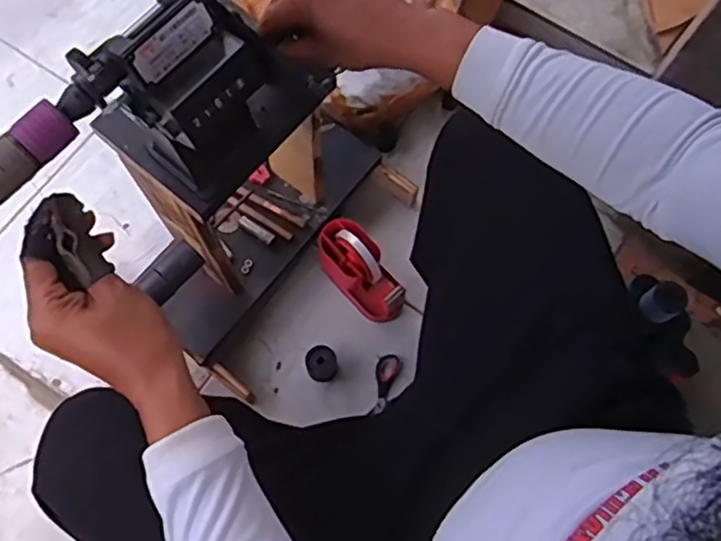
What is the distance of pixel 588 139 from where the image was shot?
0.53m

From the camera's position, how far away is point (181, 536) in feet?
1.49

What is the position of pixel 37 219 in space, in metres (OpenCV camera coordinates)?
(-0.233, -0.036, 0.477)

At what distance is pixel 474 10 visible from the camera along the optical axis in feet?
3.55

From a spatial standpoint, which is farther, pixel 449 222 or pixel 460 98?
pixel 449 222

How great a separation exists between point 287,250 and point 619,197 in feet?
1.73

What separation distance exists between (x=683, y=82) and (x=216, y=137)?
609mm

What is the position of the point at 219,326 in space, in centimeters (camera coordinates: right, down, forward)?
(-19.5, 7.8, 91.7)

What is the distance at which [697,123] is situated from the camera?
47.7 centimetres

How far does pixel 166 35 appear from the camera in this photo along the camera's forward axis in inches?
18.72

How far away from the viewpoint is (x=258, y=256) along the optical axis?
94.1 centimetres

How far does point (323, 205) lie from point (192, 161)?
1.211 ft

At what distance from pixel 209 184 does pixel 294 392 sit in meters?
0.42

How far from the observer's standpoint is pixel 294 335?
97.8 cm

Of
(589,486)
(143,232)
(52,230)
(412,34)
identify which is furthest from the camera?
(143,232)

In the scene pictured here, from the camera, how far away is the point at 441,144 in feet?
2.62

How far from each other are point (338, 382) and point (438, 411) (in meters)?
0.38

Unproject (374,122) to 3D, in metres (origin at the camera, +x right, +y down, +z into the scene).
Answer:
(0.021, -0.229, 1.026)

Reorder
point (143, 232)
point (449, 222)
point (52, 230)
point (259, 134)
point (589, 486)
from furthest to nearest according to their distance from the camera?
point (143, 232) → point (449, 222) → point (259, 134) → point (52, 230) → point (589, 486)

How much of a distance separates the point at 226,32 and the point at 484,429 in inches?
15.72

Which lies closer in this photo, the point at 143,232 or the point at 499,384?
the point at 499,384

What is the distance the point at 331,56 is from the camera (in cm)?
59.1

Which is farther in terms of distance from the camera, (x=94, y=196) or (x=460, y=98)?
(x=94, y=196)
